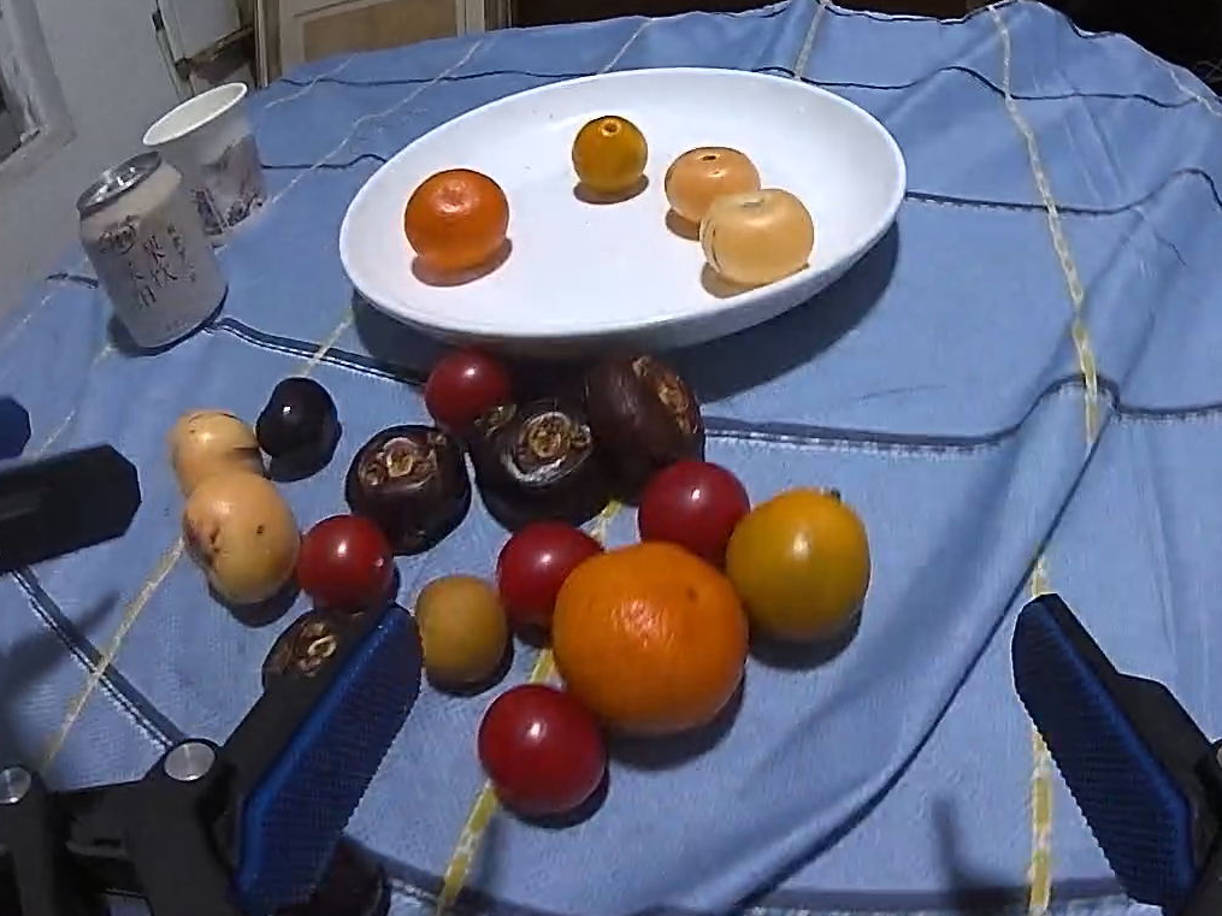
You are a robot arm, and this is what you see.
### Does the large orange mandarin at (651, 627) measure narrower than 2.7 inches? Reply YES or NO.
YES

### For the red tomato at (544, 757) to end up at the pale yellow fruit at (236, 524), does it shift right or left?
left

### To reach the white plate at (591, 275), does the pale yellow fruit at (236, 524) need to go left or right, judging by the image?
right

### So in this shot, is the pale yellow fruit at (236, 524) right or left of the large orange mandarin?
left

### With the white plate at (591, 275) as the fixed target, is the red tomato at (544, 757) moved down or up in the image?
up

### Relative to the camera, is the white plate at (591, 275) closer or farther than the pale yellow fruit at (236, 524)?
farther

